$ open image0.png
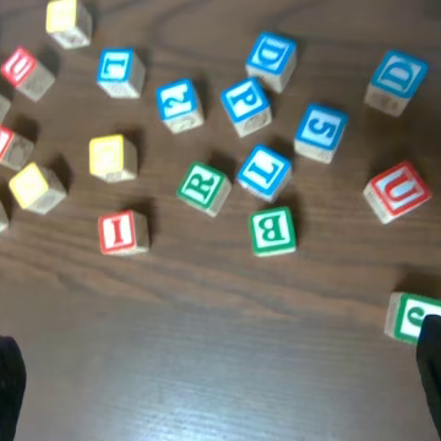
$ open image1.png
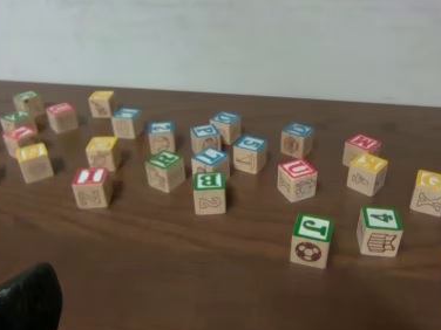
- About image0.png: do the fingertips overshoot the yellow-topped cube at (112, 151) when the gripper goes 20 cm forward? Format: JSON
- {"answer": false}
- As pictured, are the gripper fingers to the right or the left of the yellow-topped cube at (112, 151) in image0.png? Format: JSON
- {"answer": "right"}
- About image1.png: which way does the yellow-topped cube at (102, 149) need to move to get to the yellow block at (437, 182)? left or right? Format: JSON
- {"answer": "right"}
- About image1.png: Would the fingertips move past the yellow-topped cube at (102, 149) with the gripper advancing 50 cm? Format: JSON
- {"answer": true}
